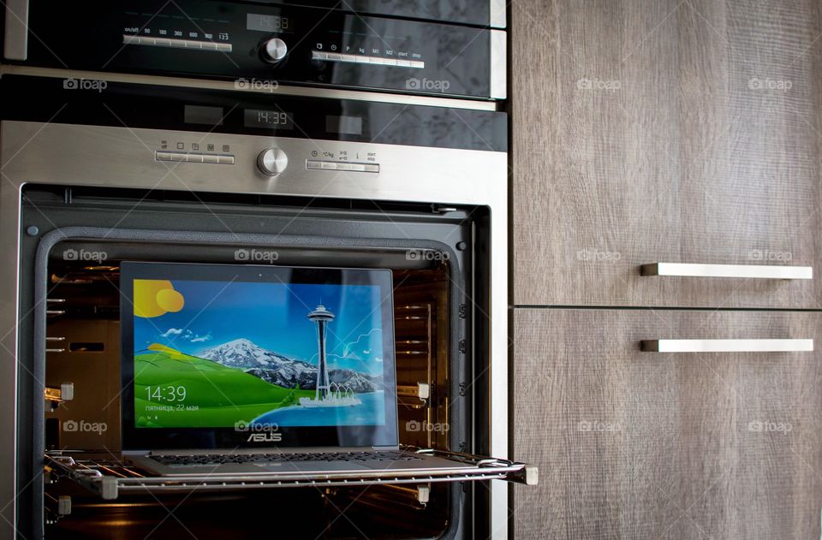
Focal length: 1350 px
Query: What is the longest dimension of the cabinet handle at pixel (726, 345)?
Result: Approx. 0.20 m
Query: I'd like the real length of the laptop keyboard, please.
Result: Approx. 0.28 m
